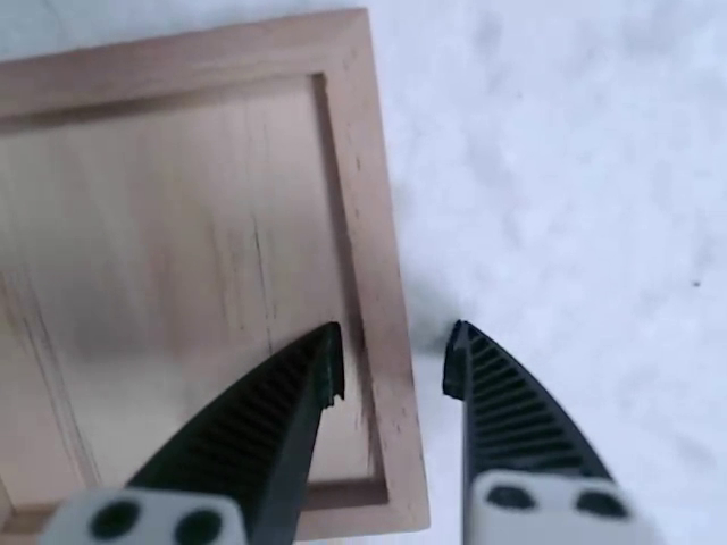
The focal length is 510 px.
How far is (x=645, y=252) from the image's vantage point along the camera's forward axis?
119 mm

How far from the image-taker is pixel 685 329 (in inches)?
4.93

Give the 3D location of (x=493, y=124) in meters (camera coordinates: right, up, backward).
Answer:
(0.026, 0.032, -0.111)

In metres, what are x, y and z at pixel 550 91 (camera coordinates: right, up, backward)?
(0.037, 0.038, -0.108)

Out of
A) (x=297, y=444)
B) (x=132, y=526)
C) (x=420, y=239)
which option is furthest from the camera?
(x=420, y=239)

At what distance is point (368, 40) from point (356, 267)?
0.046 metres

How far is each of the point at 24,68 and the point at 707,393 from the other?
173 mm

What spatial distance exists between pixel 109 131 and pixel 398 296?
0.236 ft

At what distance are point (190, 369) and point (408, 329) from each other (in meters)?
0.056

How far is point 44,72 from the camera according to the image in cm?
10.2

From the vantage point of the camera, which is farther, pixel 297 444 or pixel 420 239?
pixel 420 239

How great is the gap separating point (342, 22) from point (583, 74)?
0.051 metres

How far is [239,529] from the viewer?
71 millimetres

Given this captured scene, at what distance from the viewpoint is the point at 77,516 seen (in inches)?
2.80

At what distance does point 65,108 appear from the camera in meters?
0.107

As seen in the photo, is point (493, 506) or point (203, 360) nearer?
point (493, 506)

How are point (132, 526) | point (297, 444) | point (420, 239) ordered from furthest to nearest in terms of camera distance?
point (420, 239) → point (297, 444) → point (132, 526)

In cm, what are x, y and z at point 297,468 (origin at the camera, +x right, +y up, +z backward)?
(-1.5, -3.8, -10.0)

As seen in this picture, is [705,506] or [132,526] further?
[705,506]

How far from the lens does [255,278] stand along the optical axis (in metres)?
0.121

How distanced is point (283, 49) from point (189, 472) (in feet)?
0.259

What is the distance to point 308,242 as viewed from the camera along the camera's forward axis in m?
0.118

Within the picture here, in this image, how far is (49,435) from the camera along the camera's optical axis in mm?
136
